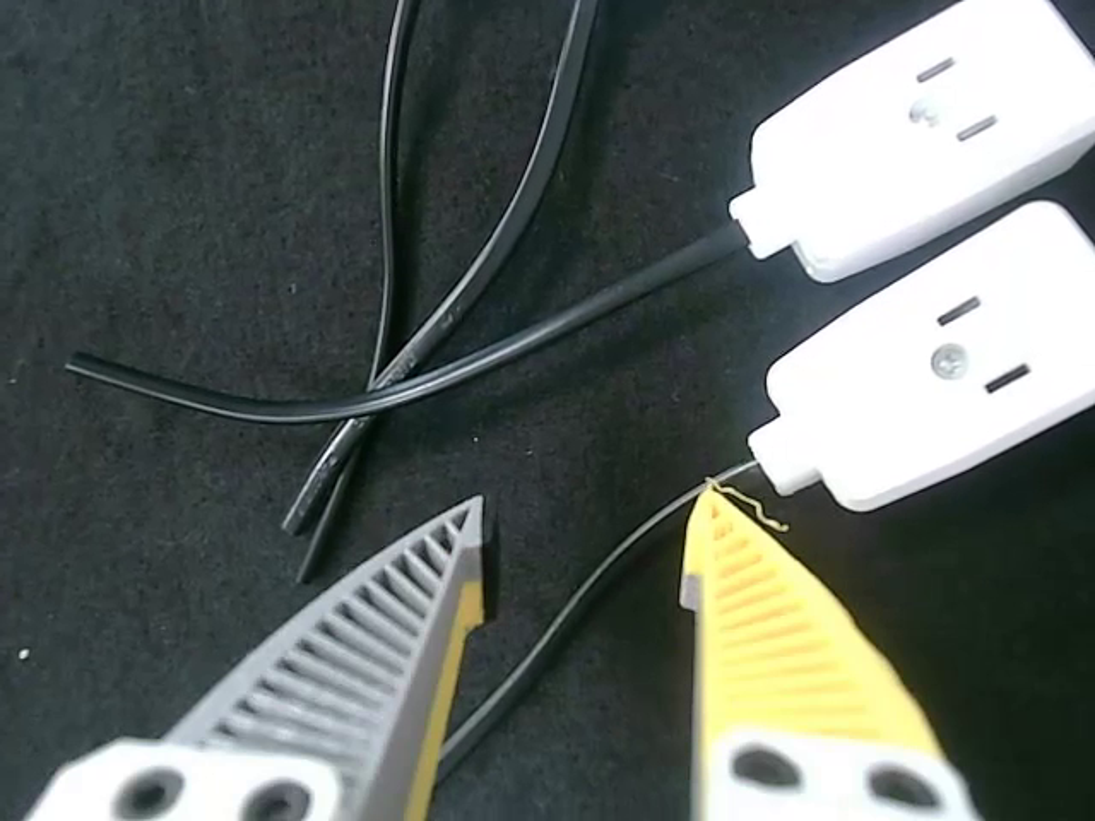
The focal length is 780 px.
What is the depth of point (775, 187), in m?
0.133
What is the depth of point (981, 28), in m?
0.126
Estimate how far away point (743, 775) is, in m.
0.075
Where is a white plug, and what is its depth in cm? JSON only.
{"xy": [970, 110], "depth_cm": 12.5}
